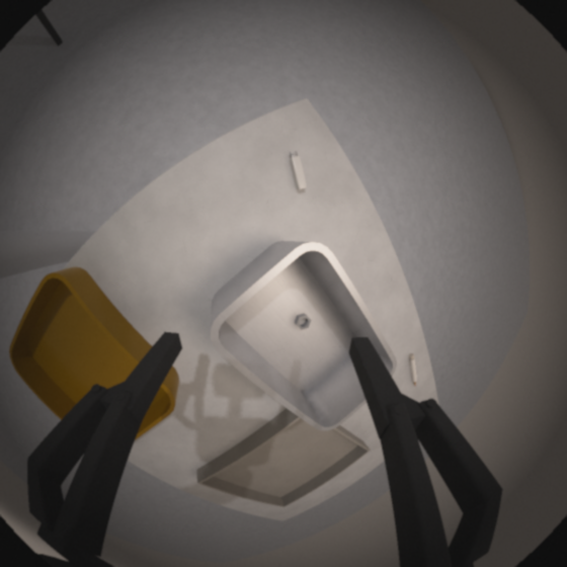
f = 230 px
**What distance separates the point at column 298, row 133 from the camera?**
approximately 22.3 cm

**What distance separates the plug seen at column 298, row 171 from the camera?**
approximately 22.5 cm

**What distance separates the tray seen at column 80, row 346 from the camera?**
approximately 19.0 cm

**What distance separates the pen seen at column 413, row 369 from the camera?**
approximately 34.8 cm

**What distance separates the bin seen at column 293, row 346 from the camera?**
approximately 26.9 cm

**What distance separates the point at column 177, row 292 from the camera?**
approximately 22.1 cm

